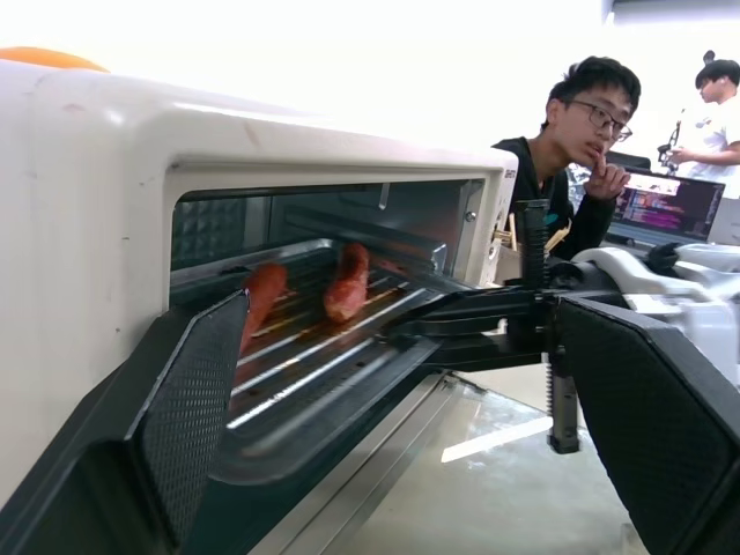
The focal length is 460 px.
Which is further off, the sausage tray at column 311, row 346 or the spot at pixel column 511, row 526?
The spot at pixel column 511, row 526 is more distant.
